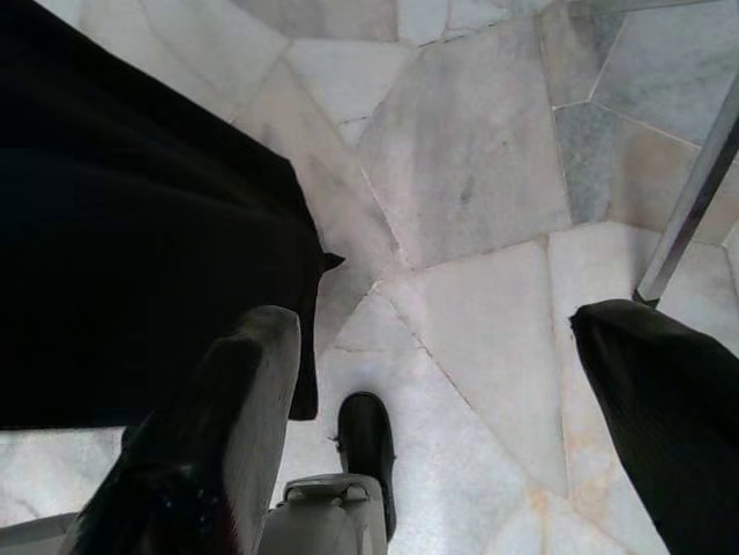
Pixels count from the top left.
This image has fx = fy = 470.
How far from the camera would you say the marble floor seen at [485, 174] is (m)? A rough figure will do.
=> Roughly 0.65 m from the viewpoint.
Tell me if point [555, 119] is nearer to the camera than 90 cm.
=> yes
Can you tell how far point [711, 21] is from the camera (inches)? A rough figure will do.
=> I'd say 25 in.
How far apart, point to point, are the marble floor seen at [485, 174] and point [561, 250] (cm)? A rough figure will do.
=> 15 cm
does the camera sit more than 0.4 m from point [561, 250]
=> yes
